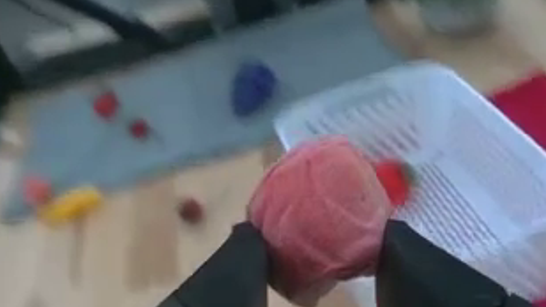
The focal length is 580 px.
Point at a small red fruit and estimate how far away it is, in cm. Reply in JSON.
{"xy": [394, 170], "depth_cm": 45.9}
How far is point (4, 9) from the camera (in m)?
0.73
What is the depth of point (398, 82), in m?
0.48
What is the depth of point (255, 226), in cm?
10.2
